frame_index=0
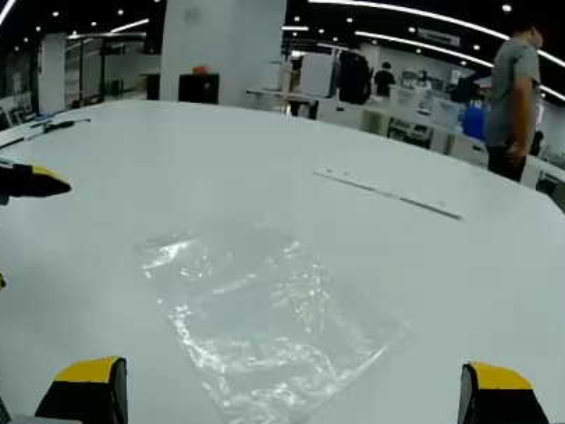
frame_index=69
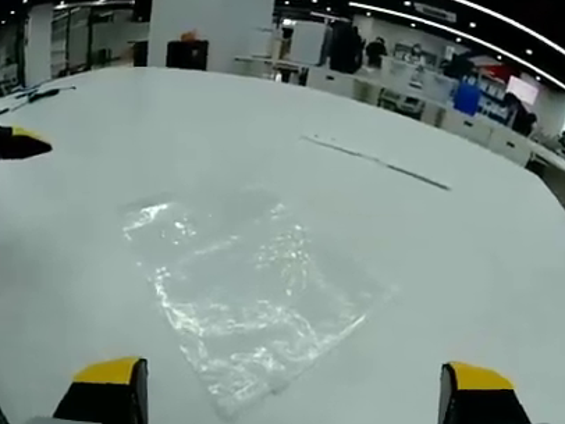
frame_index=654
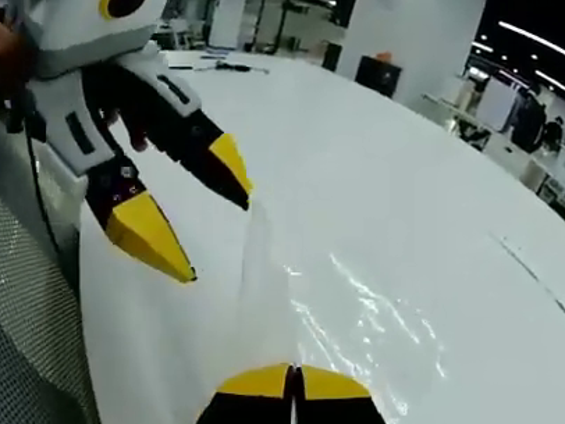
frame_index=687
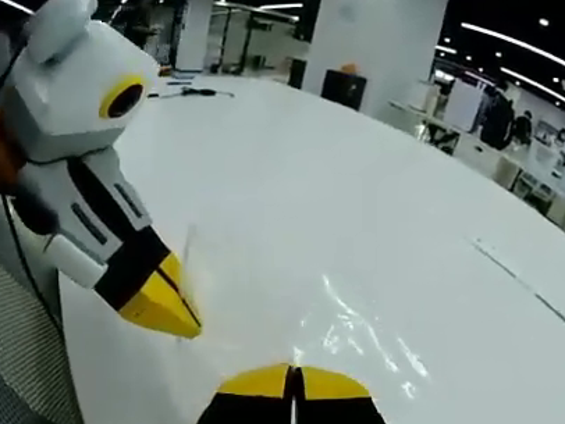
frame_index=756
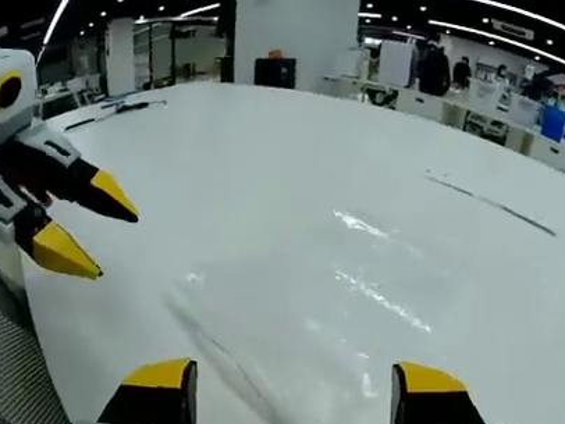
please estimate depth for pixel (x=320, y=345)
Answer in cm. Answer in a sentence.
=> It's roughly 19.6 centimeters from the lens.
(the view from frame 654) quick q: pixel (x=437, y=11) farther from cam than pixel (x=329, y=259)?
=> Yes.
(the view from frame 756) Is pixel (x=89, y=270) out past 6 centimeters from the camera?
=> Yes.
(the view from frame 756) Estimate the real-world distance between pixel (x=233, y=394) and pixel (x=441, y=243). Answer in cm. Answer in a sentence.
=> It comes to 27.7 centimeters.
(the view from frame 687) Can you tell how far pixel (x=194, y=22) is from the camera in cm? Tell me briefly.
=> Somewhere near 413.6 centimeters.
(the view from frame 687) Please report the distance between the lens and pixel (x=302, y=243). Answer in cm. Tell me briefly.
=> Maybe 35.6 centimeters.
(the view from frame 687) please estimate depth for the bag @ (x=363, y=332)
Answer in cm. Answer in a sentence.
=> I'd estimate 25.3 centimeters.
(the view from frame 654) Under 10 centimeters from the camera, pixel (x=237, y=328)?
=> No.
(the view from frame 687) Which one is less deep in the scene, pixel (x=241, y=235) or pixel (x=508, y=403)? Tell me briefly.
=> Looks like pixel (x=508, y=403).
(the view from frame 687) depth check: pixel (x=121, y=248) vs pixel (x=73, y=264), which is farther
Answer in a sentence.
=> Pixel (x=121, y=248) lies farther out.
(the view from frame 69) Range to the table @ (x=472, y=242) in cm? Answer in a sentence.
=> The table @ (x=472, y=242) sits about 33.1 centimeters away.
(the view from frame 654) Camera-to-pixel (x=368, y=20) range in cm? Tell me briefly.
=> 215.1 centimeters or so.
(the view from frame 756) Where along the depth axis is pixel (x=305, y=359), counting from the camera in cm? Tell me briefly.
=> 18.6 centimeters.
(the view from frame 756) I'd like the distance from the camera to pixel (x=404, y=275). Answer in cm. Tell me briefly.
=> 26.2 centimeters.
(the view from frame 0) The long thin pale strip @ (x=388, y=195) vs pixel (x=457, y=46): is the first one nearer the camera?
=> Yes.
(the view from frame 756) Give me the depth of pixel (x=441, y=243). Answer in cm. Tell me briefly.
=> Estimated at 30.9 centimeters.
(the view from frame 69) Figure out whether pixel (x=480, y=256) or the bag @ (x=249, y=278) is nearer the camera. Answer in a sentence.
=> The bag @ (x=249, y=278) sits closer.
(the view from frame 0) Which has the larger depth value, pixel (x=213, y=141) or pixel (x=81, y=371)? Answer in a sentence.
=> My answer is pixel (x=213, y=141).
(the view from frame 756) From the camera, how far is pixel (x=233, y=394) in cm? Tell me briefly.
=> Looks like 16.0 centimeters.
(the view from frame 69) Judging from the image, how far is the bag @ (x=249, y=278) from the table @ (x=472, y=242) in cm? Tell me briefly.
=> 29.6 centimeters
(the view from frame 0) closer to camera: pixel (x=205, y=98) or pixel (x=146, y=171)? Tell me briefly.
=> Pixel (x=146, y=171), I think.
